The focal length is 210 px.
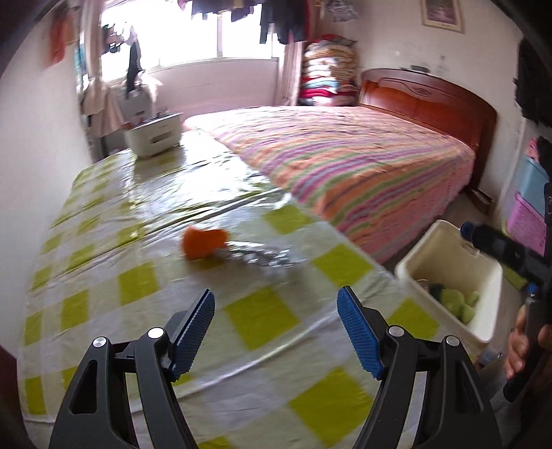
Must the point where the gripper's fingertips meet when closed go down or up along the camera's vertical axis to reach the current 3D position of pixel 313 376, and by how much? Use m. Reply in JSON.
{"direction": "down", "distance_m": 0.080}

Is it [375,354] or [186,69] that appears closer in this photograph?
[375,354]

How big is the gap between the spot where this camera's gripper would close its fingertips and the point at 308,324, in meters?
0.075

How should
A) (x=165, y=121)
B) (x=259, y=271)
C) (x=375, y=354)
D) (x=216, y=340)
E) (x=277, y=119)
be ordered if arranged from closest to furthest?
(x=375, y=354), (x=216, y=340), (x=259, y=271), (x=165, y=121), (x=277, y=119)

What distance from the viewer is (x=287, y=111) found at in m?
1.180

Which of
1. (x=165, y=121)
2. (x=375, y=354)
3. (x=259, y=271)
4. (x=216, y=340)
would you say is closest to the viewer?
(x=375, y=354)

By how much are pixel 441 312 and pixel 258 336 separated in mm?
194

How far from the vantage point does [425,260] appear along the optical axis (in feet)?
0.965

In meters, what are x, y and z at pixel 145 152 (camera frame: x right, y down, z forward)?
(-0.421, -0.264, 0.553)

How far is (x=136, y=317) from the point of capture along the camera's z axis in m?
0.176

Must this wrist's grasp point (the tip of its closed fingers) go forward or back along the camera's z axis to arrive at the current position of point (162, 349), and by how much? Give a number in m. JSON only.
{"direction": "back", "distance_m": 0.066}

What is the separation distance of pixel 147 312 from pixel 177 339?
152mm

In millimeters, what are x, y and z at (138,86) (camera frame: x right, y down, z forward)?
(-1159, -1246, 1166)

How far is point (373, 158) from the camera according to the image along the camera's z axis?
0.517 meters

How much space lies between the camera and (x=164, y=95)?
5.916ft

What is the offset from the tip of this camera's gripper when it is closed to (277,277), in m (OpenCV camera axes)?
(0.002, 0.011, 0.094)

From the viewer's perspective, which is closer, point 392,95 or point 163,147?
point 163,147

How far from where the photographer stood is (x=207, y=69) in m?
1.883

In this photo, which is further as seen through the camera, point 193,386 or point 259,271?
point 259,271

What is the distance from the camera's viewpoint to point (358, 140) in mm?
674

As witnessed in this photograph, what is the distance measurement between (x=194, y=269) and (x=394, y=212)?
54.4 cm

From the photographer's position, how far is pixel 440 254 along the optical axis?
0.316 m

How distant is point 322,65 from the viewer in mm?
1933

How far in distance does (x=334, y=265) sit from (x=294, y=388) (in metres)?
0.143

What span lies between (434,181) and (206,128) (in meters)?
1.056

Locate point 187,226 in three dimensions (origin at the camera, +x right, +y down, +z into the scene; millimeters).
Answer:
(-130, -12, 294)

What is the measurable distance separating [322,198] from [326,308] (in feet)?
0.775
